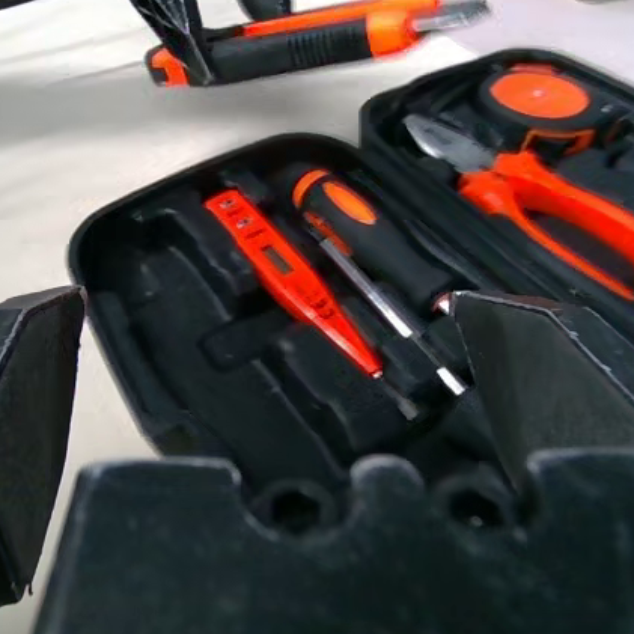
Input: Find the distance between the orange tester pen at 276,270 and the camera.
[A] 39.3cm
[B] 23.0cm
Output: B
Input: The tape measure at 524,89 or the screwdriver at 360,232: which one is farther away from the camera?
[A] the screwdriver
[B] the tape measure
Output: B
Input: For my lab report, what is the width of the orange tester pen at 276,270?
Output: 2.0cm
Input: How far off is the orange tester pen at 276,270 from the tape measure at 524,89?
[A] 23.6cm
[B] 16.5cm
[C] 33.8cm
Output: B
